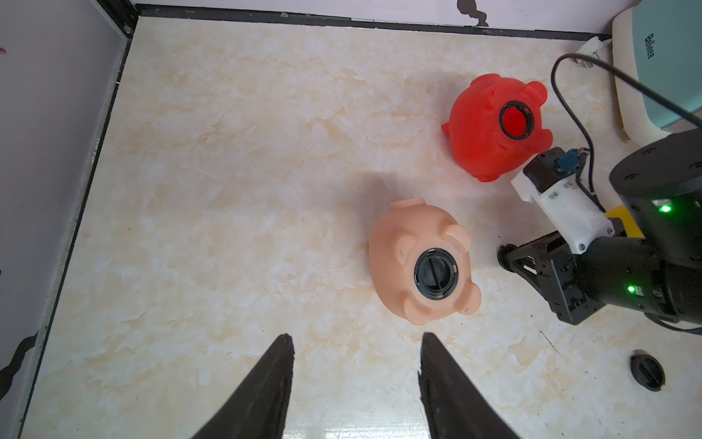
Poking the red pig so it moves away from the image's vertical centre line: right or left side?
left
If the red pig were knocked straight sideways toward the closer of the photo's left and right edges, which edge would it head for, left or right?
right
Turn the image a quarter turn counterclockwise. Which of the seated plug or the red pig would then be further left?
the red pig
